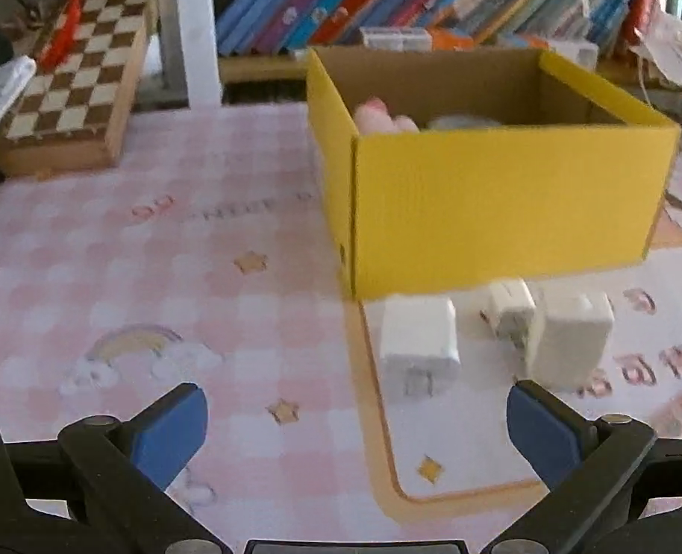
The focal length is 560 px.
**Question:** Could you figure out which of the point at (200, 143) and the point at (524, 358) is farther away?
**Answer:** My answer is the point at (200, 143).

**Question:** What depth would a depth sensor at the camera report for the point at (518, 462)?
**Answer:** The camera is 265mm from the point at (518, 462).

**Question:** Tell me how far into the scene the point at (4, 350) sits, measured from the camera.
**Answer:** Somewhere near 326mm.

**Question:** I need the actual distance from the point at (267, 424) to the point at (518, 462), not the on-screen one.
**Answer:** roughly 133mm

